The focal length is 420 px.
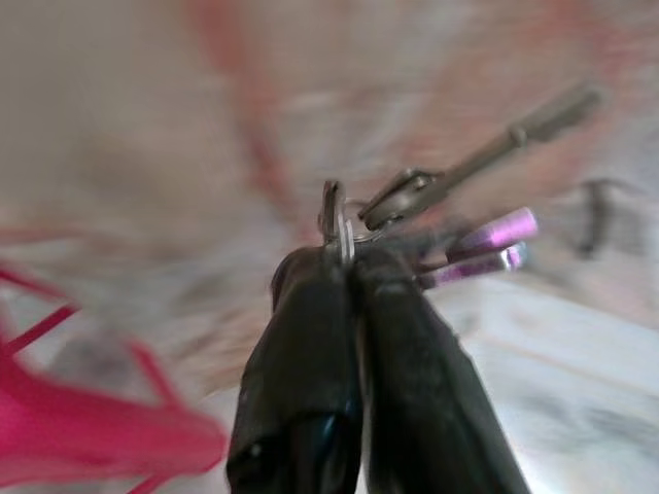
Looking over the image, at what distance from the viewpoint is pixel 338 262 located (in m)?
0.085

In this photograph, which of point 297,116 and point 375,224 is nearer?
point 375,224

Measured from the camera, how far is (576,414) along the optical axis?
67.5 centimetres

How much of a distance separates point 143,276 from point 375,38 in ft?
0.598

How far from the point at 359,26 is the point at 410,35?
3.4cm

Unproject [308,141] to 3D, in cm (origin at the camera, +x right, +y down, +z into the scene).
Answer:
(-1.2, -5.6, 22.7)

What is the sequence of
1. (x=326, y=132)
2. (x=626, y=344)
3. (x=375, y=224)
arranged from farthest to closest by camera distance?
(x=626, y=344)
(x=326, y=132)
(x=375, y=224)

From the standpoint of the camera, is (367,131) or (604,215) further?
(604,215)

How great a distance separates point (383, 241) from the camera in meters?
0.102

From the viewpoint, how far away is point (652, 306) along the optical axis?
0.767m

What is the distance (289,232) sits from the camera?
287mm

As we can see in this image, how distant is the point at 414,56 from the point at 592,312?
0.735 m

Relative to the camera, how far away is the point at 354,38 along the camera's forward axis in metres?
0.190

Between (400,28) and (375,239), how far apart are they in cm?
14.2

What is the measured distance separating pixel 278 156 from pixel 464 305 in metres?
0.635

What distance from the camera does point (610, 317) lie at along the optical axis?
2.489 feet

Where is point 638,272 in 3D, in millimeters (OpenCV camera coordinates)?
(591, 54, 788)

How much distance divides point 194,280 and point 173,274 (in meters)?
0.018

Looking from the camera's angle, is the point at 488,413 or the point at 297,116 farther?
the point at 297,116

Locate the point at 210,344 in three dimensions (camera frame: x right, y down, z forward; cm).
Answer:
(-10.4, 8.8, 36.3)

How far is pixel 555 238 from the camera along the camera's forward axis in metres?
0.815

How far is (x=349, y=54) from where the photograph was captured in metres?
0.196

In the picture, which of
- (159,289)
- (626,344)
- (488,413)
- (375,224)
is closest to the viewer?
(488,413)
